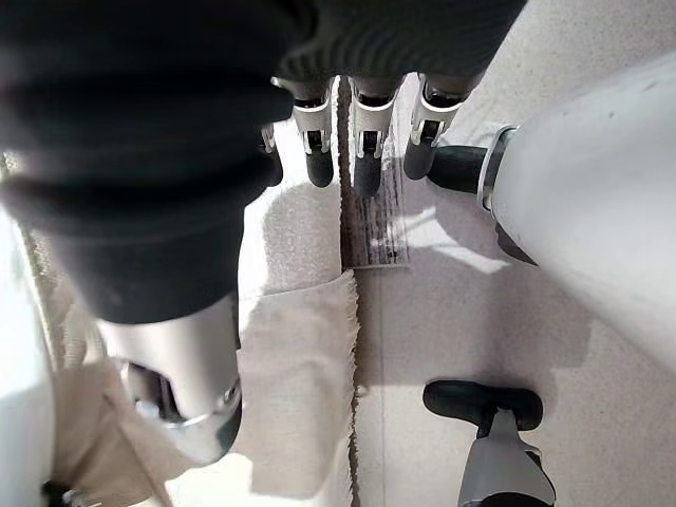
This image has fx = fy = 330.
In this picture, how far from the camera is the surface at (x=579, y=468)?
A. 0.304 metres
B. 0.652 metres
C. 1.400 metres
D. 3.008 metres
B.
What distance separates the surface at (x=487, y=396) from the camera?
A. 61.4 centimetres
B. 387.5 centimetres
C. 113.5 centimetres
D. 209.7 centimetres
A.
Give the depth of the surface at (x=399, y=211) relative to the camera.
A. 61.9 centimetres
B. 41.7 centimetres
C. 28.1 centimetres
A.
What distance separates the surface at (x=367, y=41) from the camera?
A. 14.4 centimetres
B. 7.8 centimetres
B.
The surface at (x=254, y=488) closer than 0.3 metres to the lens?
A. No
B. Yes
A.
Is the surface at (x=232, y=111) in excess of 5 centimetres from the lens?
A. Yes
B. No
A.
